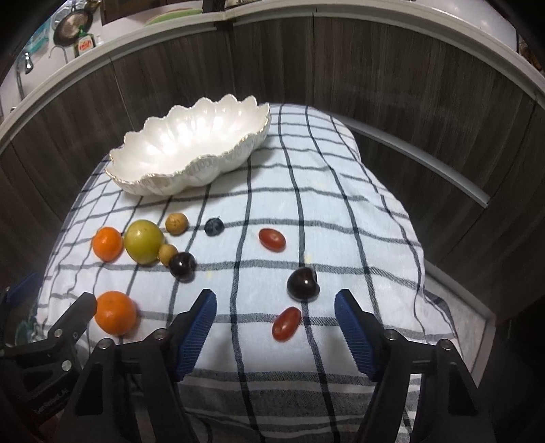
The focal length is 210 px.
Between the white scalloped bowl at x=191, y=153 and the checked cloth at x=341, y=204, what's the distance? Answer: 0.272 m or so.
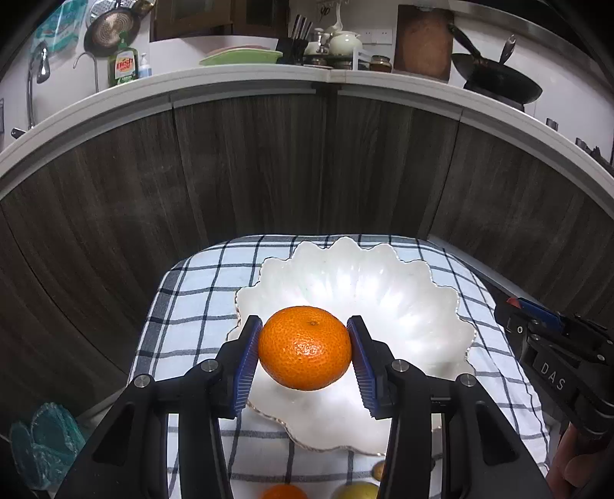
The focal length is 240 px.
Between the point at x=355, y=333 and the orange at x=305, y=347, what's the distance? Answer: 0.022 m or so.
